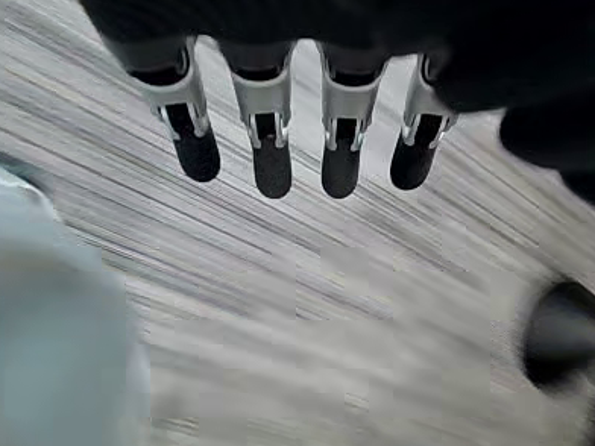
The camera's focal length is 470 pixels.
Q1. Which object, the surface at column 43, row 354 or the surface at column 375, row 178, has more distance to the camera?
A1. the surface at column 375, row 178

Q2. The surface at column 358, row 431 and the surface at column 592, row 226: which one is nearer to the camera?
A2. the surface at column 358, row 431

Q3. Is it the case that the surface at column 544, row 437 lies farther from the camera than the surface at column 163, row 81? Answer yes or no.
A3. yes

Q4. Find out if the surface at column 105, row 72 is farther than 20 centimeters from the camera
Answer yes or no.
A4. yes

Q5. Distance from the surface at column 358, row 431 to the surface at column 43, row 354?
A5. 50.2 centimeters

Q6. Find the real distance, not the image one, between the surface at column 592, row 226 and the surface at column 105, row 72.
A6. 84.0 centimeters

